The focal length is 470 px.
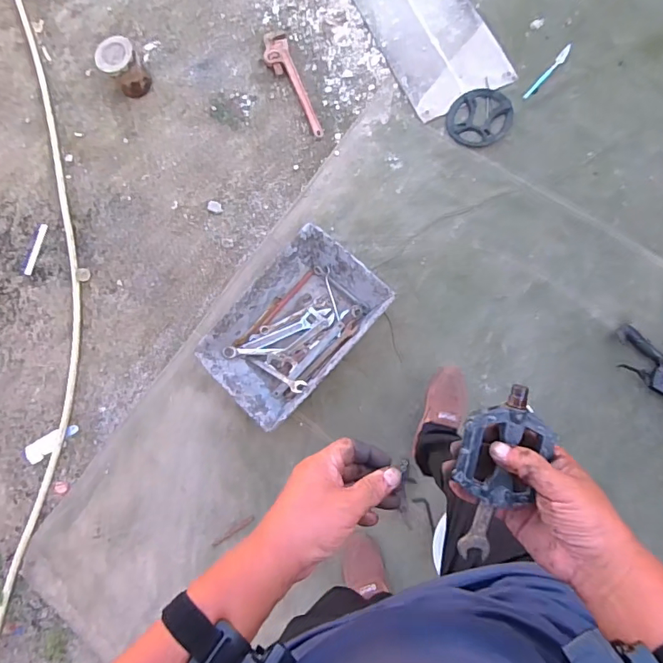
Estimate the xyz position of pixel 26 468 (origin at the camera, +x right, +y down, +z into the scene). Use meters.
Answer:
(-0.917, 0.411, 1.402)

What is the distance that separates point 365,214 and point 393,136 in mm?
251

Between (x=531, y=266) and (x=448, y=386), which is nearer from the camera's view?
(x=448, y=386)

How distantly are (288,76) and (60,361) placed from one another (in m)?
1.116

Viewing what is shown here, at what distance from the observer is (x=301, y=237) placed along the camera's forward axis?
1.242 metres

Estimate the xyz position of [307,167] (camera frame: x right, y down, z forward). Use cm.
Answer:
(-7.2, -49.2, 139.7)

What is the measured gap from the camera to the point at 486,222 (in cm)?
127.5

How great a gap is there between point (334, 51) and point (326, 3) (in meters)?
0.167

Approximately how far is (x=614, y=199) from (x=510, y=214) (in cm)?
27.0

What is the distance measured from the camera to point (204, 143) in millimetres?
1436

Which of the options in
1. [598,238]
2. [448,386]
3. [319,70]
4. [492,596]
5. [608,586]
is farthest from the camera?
[319,70]

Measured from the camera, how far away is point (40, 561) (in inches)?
53.85

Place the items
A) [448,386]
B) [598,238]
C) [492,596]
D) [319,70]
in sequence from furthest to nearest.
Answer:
[319,70], [598,238], [448,386], [492,596]

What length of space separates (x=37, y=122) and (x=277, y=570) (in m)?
1.683

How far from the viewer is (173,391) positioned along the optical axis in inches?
53.36

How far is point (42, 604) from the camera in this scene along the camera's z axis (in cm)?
135.7

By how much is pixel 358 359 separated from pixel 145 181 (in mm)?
868

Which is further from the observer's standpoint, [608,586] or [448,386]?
[448,386]

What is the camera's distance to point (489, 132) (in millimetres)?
1310

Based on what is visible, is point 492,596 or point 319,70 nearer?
point 492,596

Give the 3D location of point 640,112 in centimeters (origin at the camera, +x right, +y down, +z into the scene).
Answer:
(84.7, -60.1, 127.9)

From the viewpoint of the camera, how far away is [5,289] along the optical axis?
4.826 feet

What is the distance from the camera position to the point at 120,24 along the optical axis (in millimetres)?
1506
